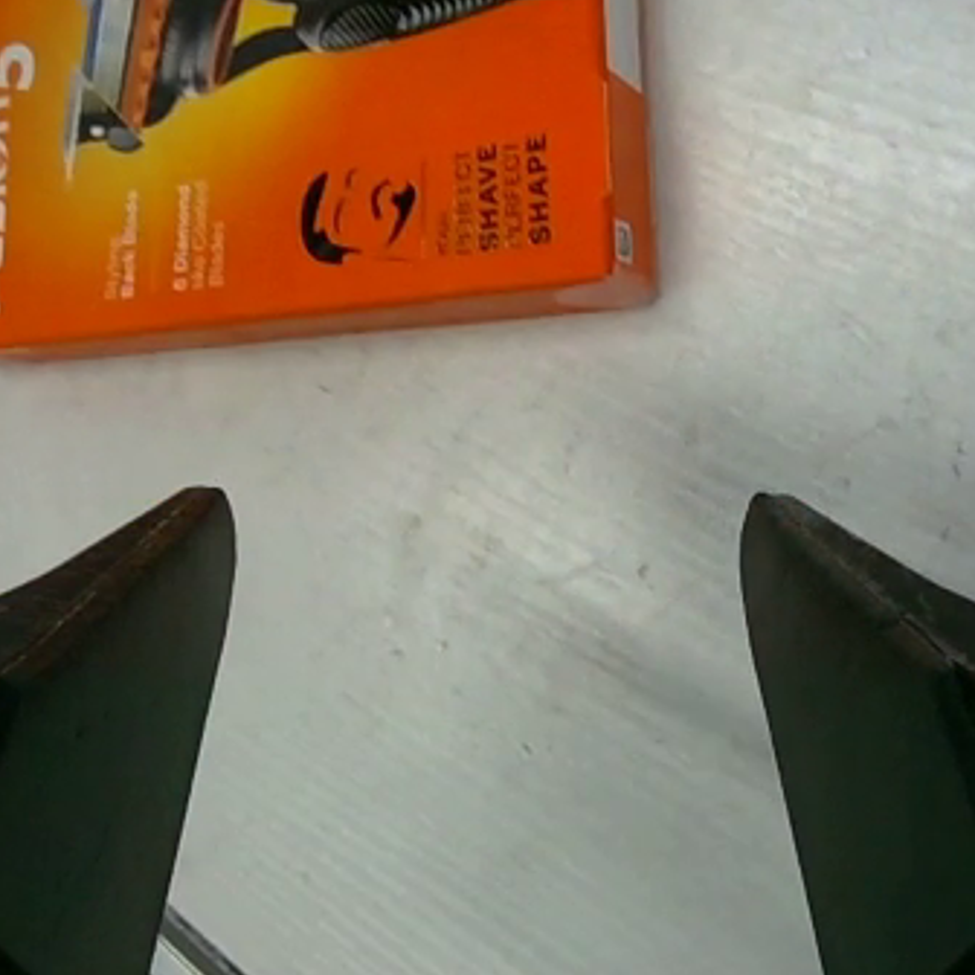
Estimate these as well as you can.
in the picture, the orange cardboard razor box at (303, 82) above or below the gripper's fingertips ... Above
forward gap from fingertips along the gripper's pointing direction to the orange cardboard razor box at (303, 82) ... 102 mm
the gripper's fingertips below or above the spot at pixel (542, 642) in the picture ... Above
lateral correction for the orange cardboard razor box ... Left by 33 mm
